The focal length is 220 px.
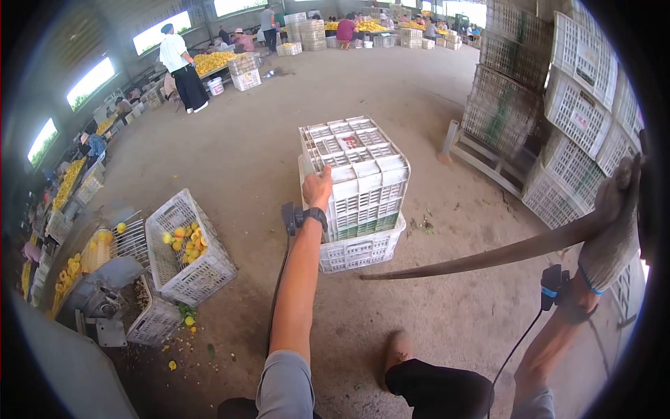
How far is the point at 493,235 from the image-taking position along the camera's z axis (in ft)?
3.037

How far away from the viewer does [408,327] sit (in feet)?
2.379

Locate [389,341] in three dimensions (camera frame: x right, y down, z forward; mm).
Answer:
(242, 506, 701)

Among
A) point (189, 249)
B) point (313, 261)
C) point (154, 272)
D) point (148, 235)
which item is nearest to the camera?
point (313, 261)

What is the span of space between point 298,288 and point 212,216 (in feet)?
3.612

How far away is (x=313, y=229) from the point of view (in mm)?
413

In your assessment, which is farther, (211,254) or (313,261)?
(211,254)

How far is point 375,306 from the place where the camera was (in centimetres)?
79.9

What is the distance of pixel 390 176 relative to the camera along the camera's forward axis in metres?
0.585

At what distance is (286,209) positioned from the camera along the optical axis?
440mm

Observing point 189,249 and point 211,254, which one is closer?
point 211,254

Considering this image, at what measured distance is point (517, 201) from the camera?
0.991 metres

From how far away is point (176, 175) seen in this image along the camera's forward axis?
1.513 metres

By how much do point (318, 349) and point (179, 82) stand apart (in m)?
3.365

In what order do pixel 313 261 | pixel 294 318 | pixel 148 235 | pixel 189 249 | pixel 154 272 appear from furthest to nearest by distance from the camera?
pixel 189 249 → pixel 148 235 → pixel 154 272 → pixel 313 261 → pixel 294 318

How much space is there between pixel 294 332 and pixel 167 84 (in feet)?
12.867

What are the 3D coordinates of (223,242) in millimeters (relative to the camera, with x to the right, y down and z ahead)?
(-582, 175, 1094)

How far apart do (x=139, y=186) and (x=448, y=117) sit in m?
3.155

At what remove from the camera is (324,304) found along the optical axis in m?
0.837

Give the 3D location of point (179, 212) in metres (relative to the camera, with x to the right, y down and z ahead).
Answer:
(-0.870, 0.005, 1.044)

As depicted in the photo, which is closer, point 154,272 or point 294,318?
point 294,318

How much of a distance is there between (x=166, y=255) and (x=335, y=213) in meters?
1.001

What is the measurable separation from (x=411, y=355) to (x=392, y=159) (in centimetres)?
72.6
